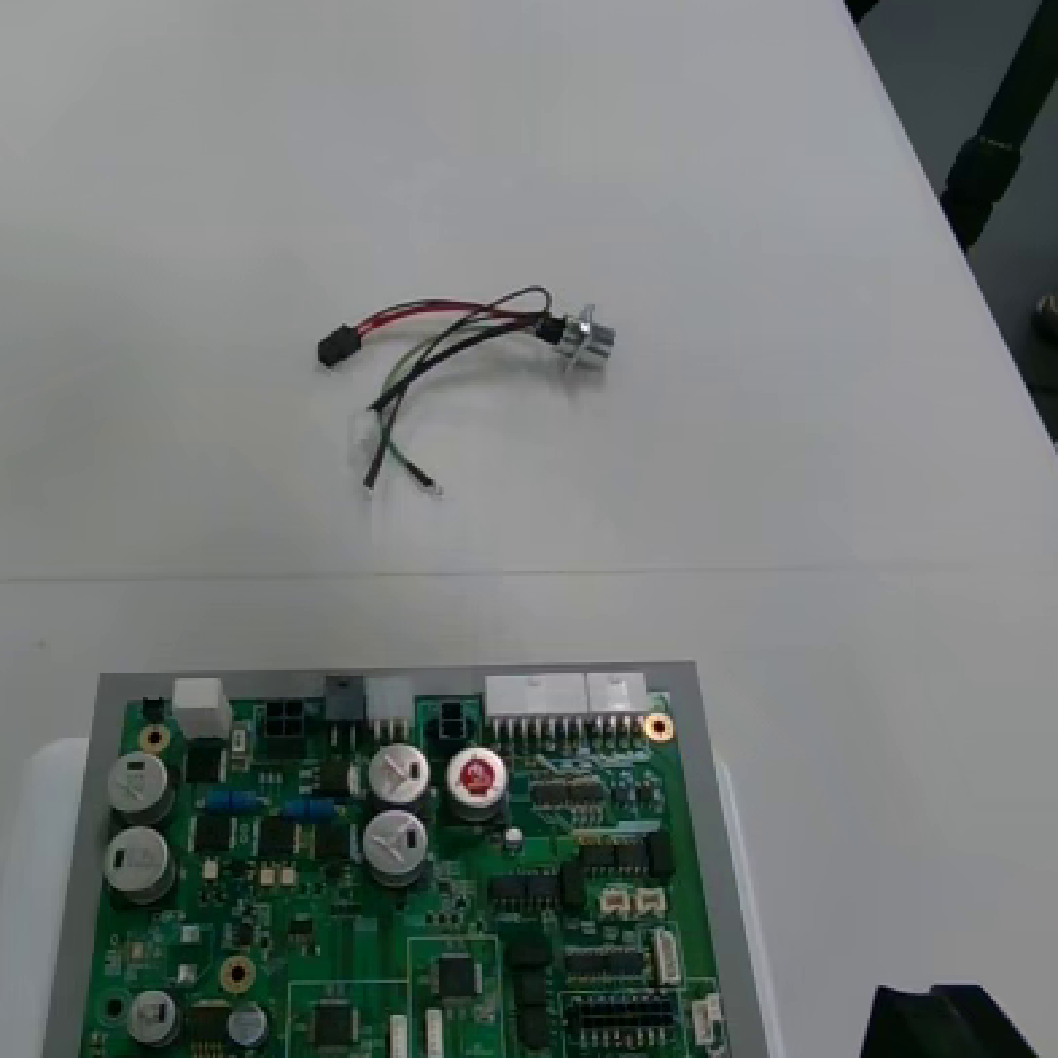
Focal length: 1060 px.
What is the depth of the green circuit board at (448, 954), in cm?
29.5
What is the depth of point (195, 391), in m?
0.607
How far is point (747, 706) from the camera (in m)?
0.485
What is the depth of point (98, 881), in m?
0.304
